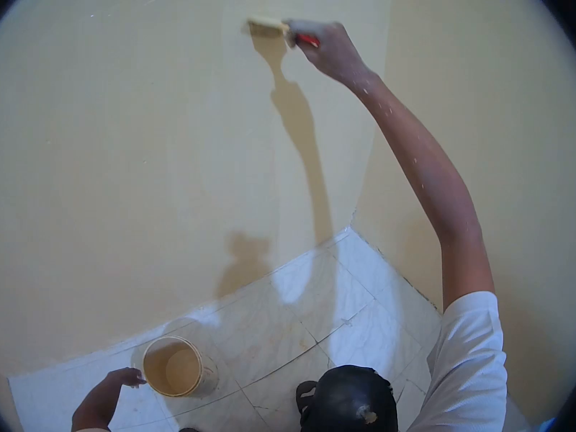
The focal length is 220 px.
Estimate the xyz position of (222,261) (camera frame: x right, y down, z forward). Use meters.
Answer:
(-0.206, 0.142, 0.666)

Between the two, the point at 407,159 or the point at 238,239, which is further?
the point at 238,239

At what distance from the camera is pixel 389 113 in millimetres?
249

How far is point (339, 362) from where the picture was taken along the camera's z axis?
60.1 cm

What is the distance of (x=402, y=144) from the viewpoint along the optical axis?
0.840 feet

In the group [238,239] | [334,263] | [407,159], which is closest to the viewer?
[407,159]

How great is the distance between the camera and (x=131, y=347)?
1.849 ft

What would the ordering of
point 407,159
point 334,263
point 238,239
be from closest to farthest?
point 407,159 < point 238,239 < point 334,263

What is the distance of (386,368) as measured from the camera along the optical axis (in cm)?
57.1

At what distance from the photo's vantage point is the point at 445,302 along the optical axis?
0.681 feet

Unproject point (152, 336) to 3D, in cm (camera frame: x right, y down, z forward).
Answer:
(-48.8, 43.9, 60.9)

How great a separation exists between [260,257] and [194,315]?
33.5cm

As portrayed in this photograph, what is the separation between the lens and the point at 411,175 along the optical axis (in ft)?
0.88

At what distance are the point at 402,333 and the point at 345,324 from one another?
243 mm

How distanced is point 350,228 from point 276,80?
785 millimetres

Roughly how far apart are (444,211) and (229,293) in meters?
0.74

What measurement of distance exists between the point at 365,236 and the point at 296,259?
338mm

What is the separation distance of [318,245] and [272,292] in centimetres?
28.6

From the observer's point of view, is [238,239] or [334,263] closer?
[238,239]

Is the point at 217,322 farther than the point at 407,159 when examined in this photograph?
Yes

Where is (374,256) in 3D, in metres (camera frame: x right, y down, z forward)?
(0.385, 0.178, 0.928)

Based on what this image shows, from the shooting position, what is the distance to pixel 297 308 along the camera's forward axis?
2.432 feet

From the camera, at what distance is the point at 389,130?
0.874ft
